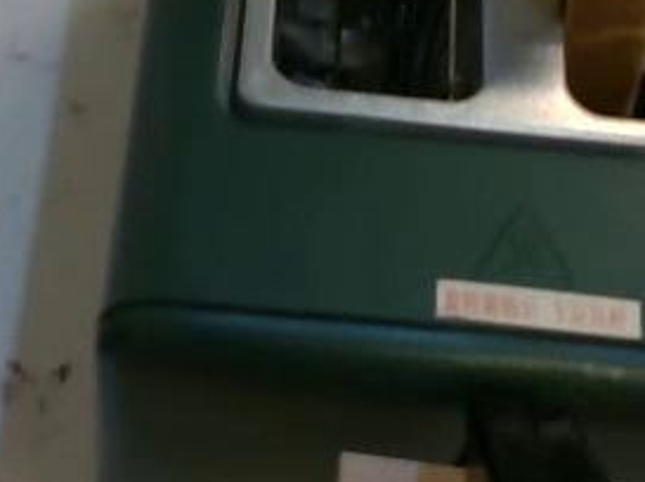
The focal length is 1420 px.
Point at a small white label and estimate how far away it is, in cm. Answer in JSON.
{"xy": [490, 303], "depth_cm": 21.2}
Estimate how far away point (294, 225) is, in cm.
21.7
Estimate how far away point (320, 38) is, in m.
0.34
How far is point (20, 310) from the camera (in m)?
0.38
